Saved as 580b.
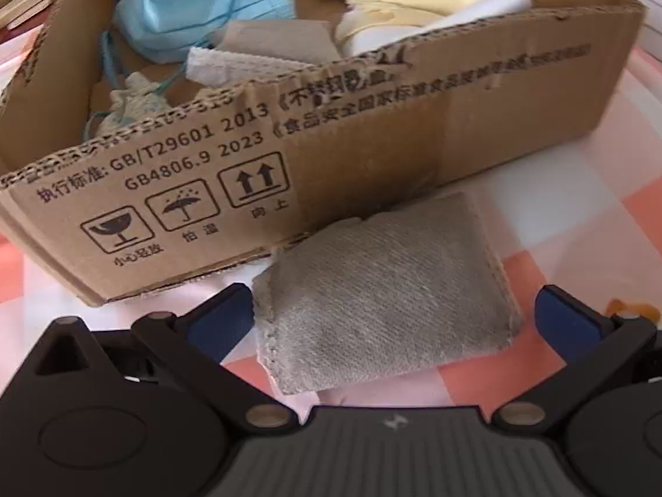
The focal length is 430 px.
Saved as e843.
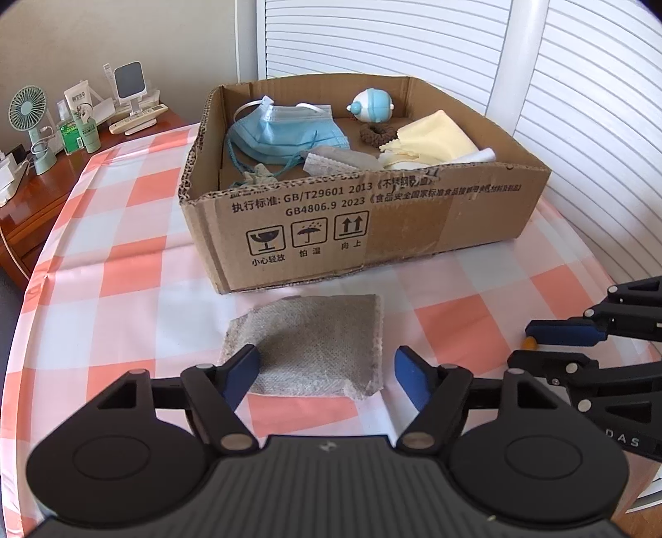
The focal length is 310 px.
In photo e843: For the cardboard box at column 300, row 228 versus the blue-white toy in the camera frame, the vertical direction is down.
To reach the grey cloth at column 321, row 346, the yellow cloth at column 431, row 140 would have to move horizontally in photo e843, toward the left.
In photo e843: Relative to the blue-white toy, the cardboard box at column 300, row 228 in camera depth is closer.
